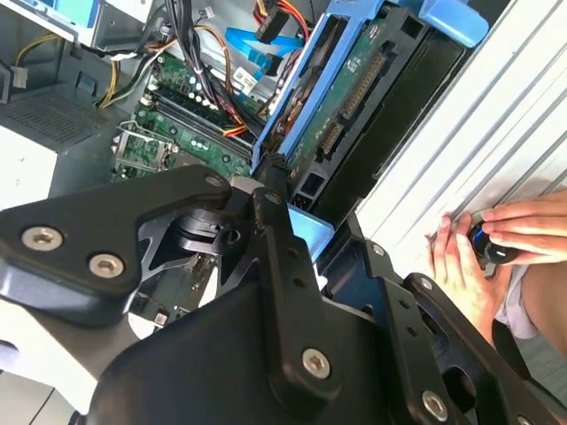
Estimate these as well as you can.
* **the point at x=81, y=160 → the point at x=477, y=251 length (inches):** 19.9
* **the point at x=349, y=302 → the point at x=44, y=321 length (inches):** 3.3
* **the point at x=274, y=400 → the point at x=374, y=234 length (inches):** 18.8
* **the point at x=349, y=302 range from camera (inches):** 4.5
